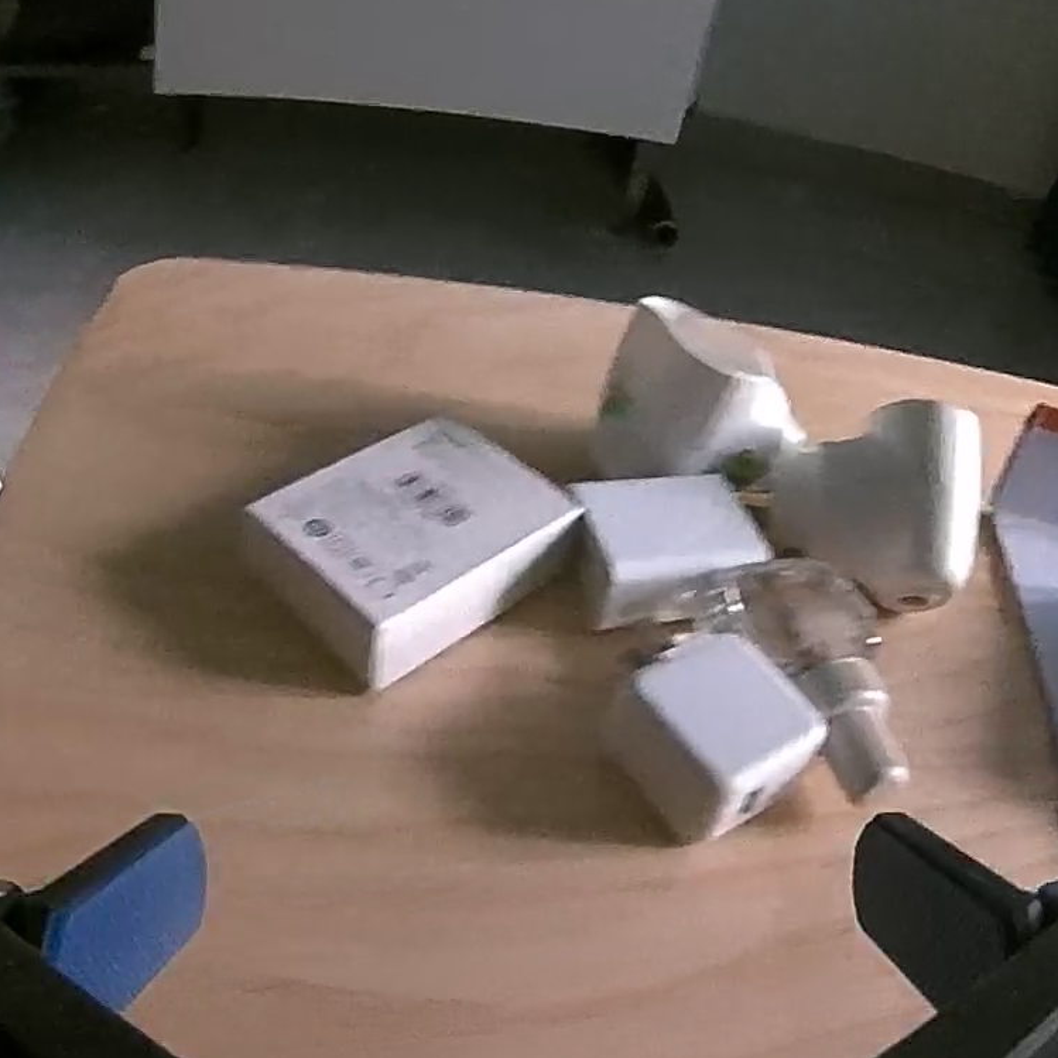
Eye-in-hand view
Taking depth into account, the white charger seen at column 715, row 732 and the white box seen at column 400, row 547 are 0.093 meters apart.
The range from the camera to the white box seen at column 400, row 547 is 0.273 meters.
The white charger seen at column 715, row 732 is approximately 0.045 meters in width.
